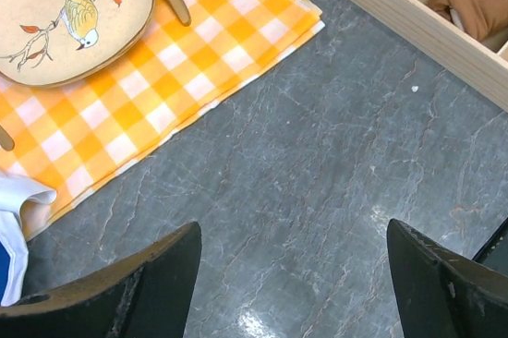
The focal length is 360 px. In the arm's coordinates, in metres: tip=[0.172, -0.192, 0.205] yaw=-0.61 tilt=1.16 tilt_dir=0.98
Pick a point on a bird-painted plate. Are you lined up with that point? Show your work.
Bird-painted plate: at (69, 15)
Going straight down, the gripper lands at: (304, 260)
Gap right in the image: about -0.255 m
Gap up in the image: about 0.264 m
Image right, in the arm's axes = (cos(yaw), sin(yaw)) = (cos(-0.61), sin(-0.61)) = (0.820, -0.573)
Image up, in the arm's axes = (-sin(yaw), cos(yaw)) = (0.573, 0.820)
Move = gap right * image right + gap up * image up = -0.255 * (0.820, -0.573) + 0.264 * (0.573, 0.820) = (-0.058, 0.363) m
Goal = tip + move = (0.172, -0.192) + (-0.058, 0.363) = (0.114, 0.171) m
Length of the move = sqrt((-0.058)^2 + 0.363^2) = 0.368 m
Lined up (within 0.02 m)? 0.368 >= 0.02, so no
